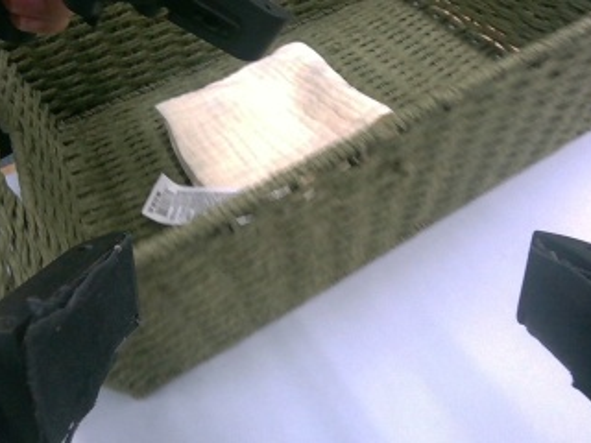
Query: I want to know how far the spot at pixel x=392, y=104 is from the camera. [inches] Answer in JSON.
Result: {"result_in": 12.7}
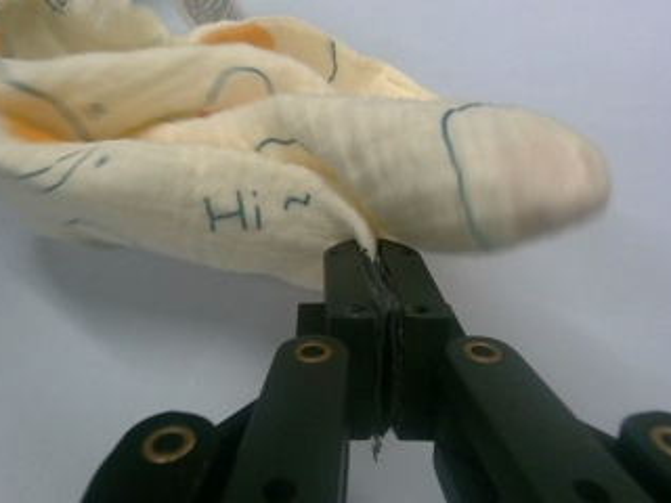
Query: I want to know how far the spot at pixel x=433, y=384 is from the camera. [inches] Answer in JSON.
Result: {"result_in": 3.1}
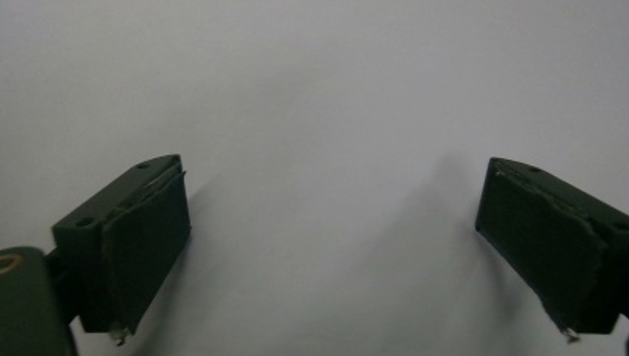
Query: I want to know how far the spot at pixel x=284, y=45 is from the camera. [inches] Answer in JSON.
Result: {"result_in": 5.7}
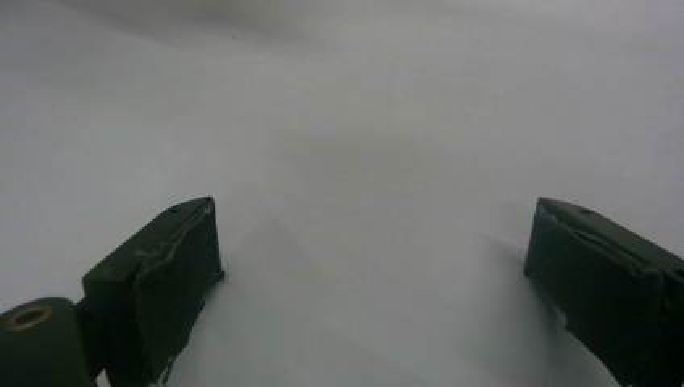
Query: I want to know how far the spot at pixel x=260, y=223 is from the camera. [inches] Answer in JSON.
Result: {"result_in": 4.3}
